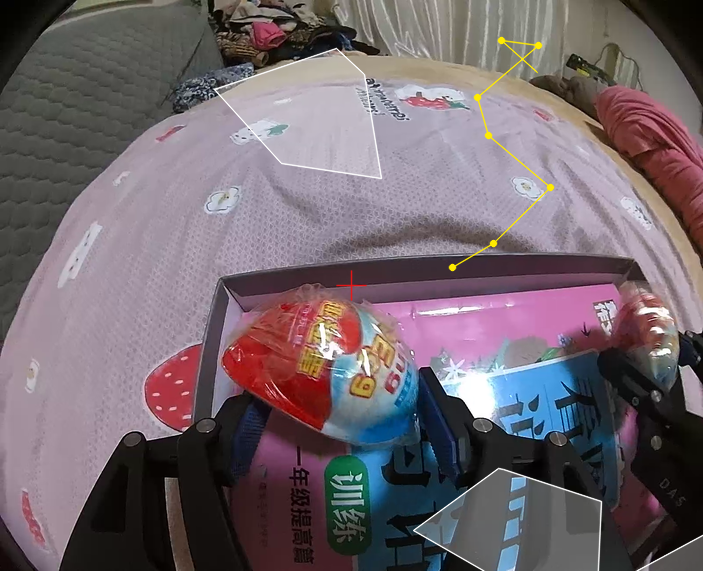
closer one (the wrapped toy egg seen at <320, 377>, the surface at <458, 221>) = The wrapped toy egg seen at <320, 377>
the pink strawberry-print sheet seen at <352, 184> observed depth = 19.5 centimeters
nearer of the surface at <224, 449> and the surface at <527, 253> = The surface at <224, 449>
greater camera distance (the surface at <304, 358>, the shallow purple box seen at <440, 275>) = The shallow purple box seen at <440, 275>
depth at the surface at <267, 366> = 7.9 centimeters
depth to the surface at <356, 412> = 7.9 centimeters
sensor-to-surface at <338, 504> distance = 9.7 centimeters
